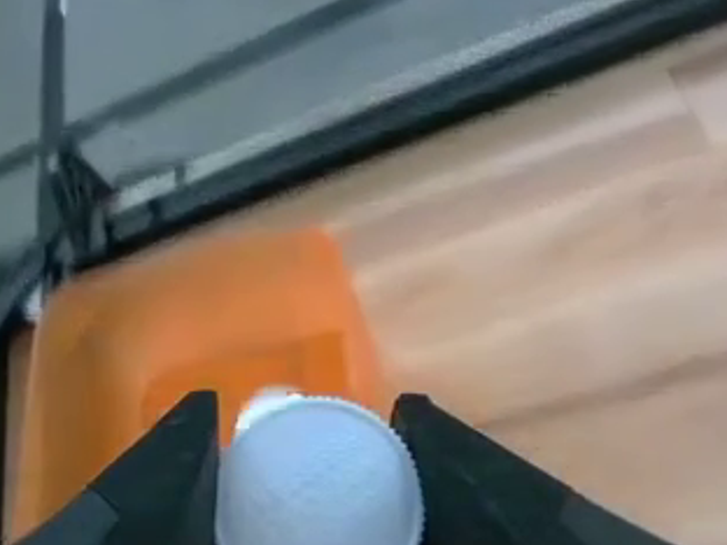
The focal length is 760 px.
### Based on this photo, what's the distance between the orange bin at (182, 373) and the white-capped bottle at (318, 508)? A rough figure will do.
258 millimetres

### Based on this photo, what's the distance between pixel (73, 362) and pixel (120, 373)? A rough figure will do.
30 millimetres

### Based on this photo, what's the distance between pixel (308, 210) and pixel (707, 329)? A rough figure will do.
169 millimetres

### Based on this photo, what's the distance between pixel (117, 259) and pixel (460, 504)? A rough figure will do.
323 millimetres

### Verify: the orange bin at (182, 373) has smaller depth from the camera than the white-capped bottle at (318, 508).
no

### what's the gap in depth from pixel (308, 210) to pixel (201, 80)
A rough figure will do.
1329 millimetres

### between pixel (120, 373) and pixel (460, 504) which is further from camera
pixel (120, 373)

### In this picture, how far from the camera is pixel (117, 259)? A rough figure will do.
371 millimetres

